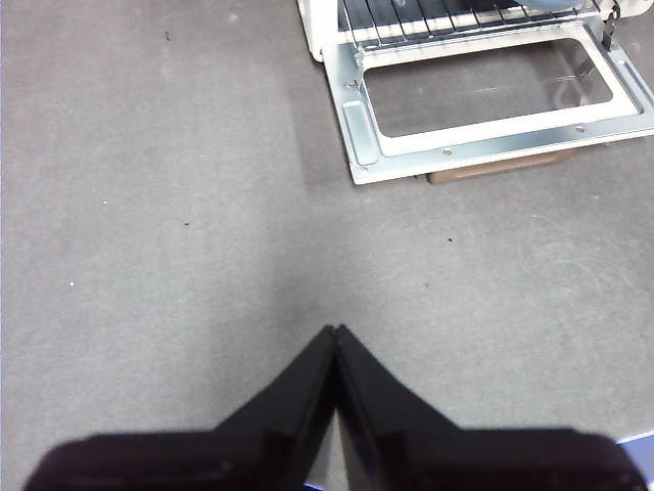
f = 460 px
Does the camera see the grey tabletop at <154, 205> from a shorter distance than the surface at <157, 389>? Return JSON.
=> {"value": false}
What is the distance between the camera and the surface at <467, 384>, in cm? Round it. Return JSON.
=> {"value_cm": 36}
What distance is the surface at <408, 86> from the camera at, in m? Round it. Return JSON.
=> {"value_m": 0.49}
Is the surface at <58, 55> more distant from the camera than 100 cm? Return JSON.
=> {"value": false}
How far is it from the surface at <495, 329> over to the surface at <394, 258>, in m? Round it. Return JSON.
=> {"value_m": 0.10}
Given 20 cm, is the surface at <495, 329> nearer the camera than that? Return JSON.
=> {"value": false}
